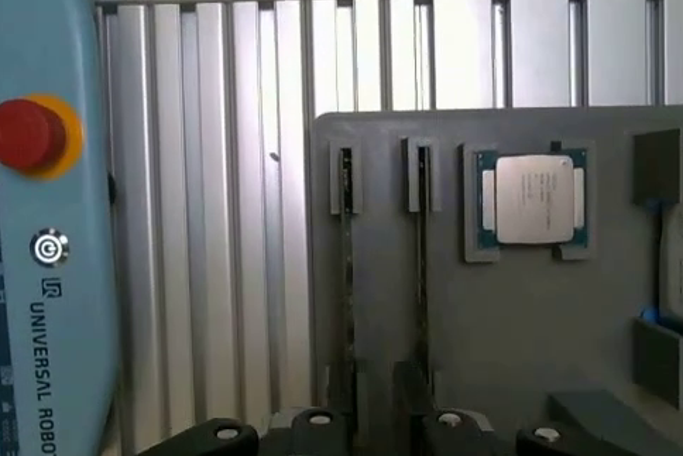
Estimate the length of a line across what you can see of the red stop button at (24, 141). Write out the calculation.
Actual span ≈ 2.8 cm
Opposite edges: (24, 99), (24, 170)
Apparent span = 170 − 99 = 71 px
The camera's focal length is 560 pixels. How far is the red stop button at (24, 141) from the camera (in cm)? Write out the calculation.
Depth = focal length × actual span ÷ apparent span = 560 × 2.8 ÷ 71 = 22.1 cm
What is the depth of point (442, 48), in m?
0.280
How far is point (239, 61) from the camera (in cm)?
28.1
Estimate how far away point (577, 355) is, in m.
0.279
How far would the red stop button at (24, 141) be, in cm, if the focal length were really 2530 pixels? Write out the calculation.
Depth = focal length × actual span ÷ apparent span = 2530 × 2.8 ÷ 71 = 99.8 cm
